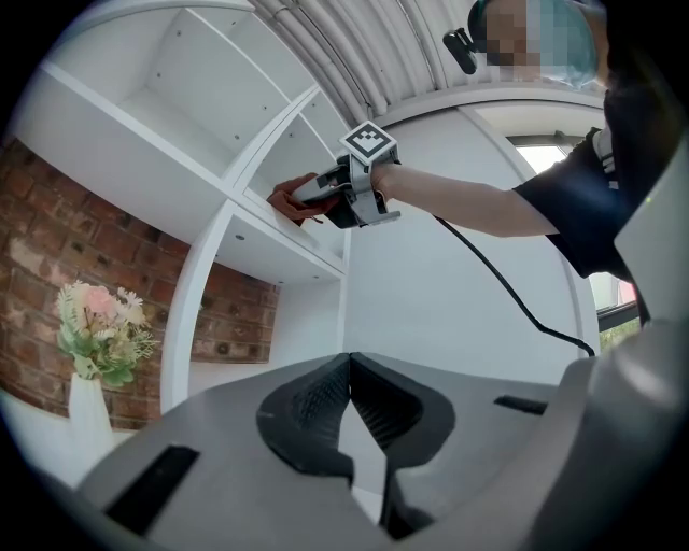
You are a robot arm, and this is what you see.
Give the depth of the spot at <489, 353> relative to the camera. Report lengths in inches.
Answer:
16.0 in
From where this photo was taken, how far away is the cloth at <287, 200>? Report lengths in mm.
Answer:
257 mm
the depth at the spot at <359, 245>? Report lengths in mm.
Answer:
840 mm
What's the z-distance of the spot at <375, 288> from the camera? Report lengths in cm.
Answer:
70.8 cm
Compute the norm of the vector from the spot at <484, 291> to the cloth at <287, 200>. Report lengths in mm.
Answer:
665 mm
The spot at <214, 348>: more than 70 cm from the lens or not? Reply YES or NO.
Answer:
NO
